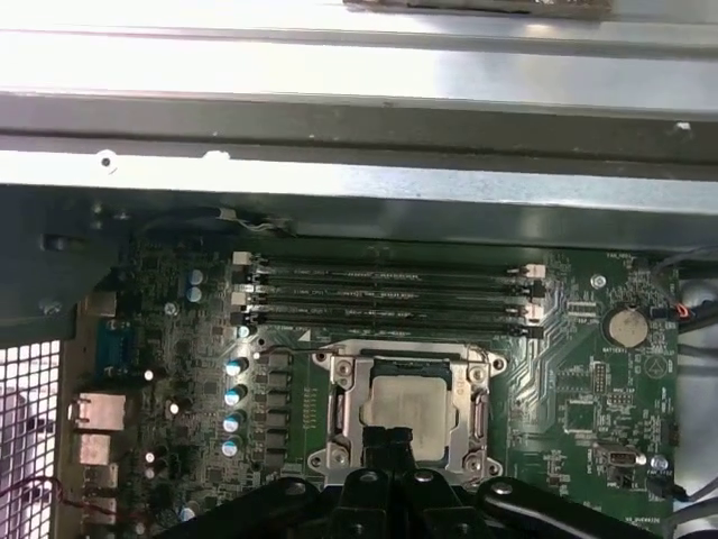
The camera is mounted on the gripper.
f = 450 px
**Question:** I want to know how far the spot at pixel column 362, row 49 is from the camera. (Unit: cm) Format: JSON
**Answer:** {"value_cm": 26.5}

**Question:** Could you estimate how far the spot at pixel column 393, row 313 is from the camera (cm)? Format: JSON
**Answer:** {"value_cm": 23.6}

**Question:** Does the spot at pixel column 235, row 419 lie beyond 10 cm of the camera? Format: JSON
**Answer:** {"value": true}

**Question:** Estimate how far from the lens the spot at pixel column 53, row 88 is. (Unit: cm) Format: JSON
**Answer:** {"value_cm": 26.3}

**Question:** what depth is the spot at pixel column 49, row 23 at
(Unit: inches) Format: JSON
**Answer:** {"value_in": 10.4}

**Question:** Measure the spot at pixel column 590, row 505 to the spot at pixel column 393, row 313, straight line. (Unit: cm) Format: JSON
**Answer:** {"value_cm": 14.6}

